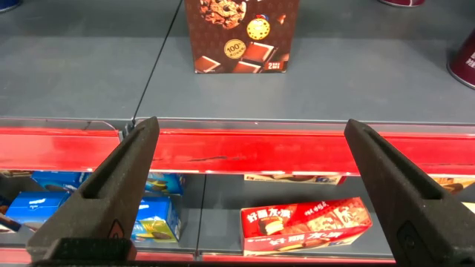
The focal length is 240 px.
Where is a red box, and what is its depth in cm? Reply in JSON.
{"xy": [289, 227], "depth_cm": 46.0}
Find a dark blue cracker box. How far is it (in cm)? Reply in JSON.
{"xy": [157, 225], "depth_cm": 47.3}
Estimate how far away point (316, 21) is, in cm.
38.7
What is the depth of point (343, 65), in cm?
32.3
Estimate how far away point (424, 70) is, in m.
0.303
